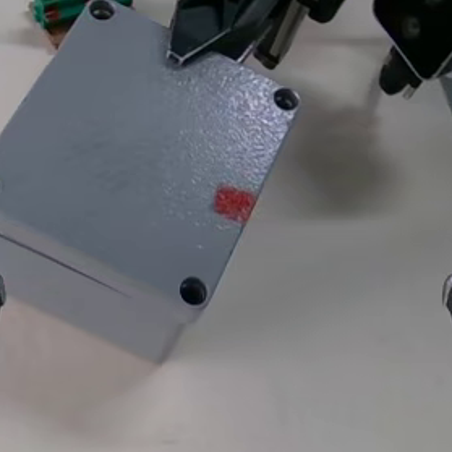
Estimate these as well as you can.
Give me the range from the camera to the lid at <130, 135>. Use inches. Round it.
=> Approx. 7 in.
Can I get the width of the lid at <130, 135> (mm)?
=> Approx. 68 mm.
